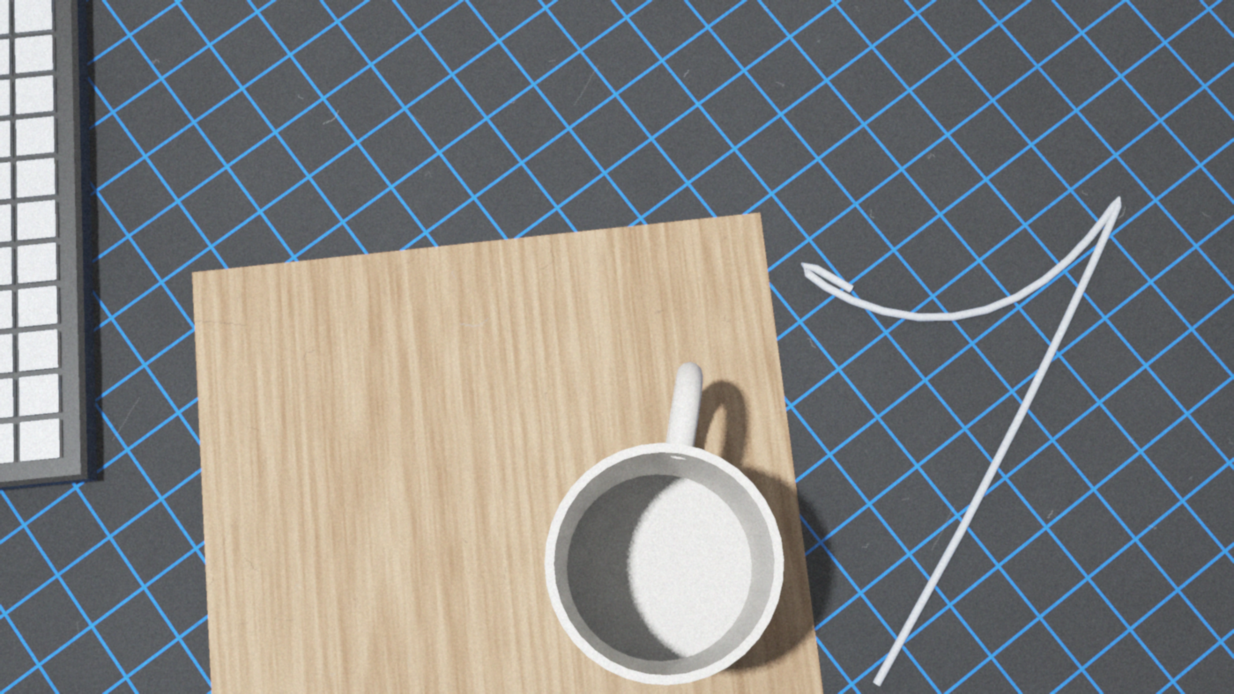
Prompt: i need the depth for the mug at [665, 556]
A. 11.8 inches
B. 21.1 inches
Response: B.

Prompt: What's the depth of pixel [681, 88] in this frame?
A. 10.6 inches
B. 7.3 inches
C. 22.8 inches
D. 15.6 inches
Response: C.

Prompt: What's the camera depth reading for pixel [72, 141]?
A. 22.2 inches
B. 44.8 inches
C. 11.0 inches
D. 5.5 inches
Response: A.

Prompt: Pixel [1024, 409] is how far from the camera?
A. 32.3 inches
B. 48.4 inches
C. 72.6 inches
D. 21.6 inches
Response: D.

